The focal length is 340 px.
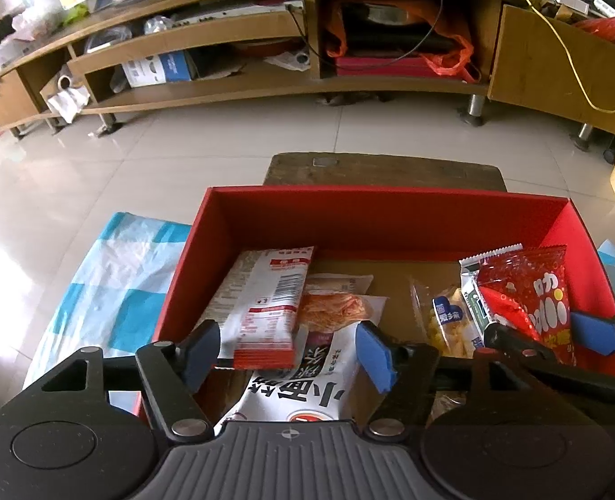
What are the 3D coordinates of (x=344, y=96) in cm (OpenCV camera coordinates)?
(10.2, -40.8, 82.8)

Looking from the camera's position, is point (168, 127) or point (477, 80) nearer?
point (477, 80)

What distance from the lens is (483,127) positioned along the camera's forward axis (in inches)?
29.97

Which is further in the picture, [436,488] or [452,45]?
[452,45]

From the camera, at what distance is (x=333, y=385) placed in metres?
0.140

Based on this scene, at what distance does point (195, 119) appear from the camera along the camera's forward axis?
88.4 cm

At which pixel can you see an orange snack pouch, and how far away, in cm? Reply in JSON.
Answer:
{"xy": [333, 312], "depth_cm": 19.0}

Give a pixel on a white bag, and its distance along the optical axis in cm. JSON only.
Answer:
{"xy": [304, 383], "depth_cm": 14.4}

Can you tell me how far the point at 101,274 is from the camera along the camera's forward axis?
27.1cm

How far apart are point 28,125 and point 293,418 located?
185.4 centimetres

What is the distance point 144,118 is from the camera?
0.941 m

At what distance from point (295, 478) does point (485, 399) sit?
1.84 inches

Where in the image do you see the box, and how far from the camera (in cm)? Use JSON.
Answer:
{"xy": [183, 270], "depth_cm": 18.7}

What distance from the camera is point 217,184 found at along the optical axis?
0.718 meters

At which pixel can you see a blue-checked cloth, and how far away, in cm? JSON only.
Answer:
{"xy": [111, 289], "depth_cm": 26.1}

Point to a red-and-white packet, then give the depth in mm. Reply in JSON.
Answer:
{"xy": [264, 307], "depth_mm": 183}

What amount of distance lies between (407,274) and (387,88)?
60.0 cm

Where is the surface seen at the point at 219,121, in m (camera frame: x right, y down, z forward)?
(-0.242, -0.359, 0.860)

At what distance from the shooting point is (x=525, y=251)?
0.160 metres

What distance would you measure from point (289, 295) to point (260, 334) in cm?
3.5

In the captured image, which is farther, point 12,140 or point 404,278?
point 12,140

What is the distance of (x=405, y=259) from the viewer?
0.255 metres
